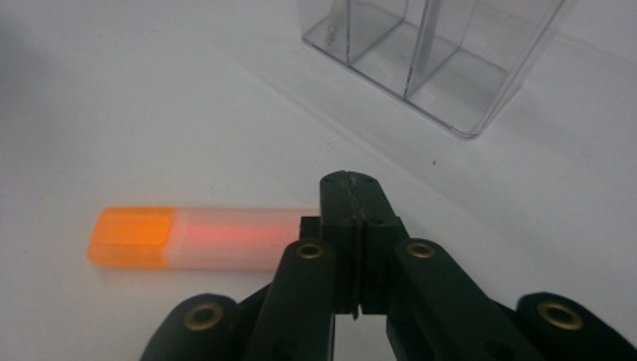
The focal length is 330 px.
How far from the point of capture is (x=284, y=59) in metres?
0.205

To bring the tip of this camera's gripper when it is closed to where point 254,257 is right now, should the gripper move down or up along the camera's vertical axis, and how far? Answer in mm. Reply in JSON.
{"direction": "down", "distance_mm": 23}

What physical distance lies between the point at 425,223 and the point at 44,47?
0.273m

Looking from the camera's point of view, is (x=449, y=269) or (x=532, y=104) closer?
(x=449, y=269)

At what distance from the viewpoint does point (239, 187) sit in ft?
0.534

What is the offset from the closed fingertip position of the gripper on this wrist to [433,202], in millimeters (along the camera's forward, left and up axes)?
(40, -45, -2)

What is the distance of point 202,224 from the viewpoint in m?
0.136

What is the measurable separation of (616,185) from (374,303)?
14.8 centimetres

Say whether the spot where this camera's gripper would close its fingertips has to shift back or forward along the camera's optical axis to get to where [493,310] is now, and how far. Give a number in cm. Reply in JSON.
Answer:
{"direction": "back", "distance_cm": 5.7}

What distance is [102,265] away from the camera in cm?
14.0

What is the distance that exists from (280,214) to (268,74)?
0.100 m

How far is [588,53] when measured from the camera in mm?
193

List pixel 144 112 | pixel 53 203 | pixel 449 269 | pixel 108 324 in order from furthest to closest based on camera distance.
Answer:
pixel 144 112
pixel 53 203
pixel 108 324
pixel 449 269

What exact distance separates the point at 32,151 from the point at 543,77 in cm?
29.2

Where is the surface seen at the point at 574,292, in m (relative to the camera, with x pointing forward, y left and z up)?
(0.130, -0.104, -0.045)

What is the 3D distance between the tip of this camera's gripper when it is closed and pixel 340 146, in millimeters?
64

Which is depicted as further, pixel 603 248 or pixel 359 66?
pixel 359 66

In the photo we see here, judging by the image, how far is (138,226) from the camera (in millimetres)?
136

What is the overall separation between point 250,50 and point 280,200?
4.38 inches

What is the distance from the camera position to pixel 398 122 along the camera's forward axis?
0.176m

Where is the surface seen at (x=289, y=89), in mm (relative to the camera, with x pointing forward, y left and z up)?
(193, 16, 54)

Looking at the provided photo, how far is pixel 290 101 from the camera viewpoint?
0.188m

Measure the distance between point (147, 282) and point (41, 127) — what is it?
0.125m

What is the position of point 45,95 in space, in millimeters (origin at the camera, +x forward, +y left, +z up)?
(201, 169, 53)

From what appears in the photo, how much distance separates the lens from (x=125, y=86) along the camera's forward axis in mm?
201

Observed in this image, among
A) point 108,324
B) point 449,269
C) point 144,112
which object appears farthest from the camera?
point 144,112
